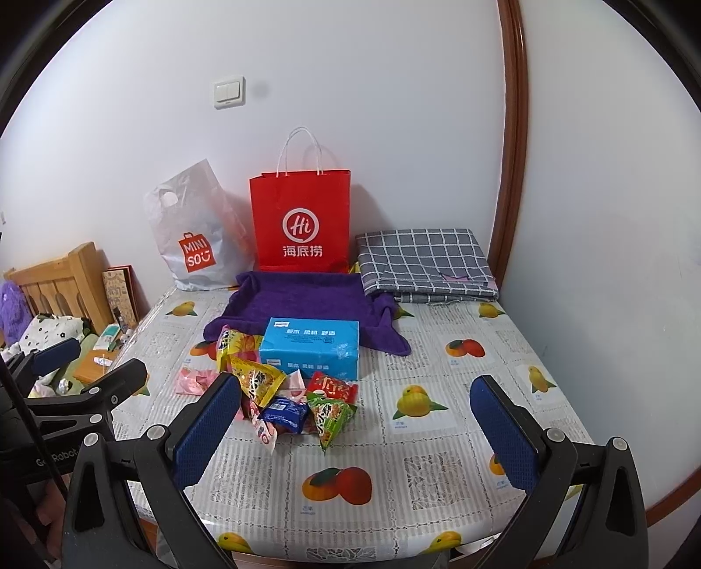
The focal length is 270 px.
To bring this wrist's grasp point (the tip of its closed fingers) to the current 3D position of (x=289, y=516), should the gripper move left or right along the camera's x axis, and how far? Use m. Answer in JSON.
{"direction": "left", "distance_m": 0.077}

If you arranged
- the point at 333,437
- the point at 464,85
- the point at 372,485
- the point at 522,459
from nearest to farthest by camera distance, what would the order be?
the point at 522,459 → the point at 372,485 → the point at 333,437 → the point at 464,85

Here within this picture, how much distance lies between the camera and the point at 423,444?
1.037 feet

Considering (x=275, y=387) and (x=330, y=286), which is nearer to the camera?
(x=275, y=387)

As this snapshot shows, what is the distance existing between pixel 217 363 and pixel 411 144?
0.69m

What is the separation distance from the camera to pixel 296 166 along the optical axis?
0.64 meters

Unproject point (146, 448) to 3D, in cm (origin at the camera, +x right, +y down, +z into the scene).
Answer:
(-6.3, 4.5, 5.3)

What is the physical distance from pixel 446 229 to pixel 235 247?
572 mm

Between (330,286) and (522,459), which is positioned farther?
(330,286)

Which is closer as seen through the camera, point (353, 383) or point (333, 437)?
point (333, 437)

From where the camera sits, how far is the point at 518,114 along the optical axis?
1.745 feet

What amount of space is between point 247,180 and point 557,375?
3.184 feet

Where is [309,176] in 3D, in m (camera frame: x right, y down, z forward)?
(-0.101, -0.264, 0.538)

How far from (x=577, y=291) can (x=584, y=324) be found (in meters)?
0.08

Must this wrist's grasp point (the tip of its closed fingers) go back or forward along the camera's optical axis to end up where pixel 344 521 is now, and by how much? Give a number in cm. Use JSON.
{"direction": "forward", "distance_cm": 9.6}

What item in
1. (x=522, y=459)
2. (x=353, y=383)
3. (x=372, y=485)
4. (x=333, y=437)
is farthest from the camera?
(x=353, y=383)

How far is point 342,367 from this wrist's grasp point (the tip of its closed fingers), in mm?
285

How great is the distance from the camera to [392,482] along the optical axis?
0.888 ft

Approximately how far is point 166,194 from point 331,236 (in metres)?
0.41

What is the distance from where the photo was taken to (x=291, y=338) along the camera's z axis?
41.1 centimetres

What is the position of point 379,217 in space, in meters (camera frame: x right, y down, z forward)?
(0.066, -0.224, 0.730)

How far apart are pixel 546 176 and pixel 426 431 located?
67.1 centimetres

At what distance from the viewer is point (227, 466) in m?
0.27

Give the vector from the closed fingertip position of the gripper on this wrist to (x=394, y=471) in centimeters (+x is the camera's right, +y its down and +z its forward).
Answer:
(4.7, 18.0, 15.6)

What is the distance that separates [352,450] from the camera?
0.31 meters

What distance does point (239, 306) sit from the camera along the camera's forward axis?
21.70 inches

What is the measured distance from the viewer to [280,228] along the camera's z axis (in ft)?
1.96
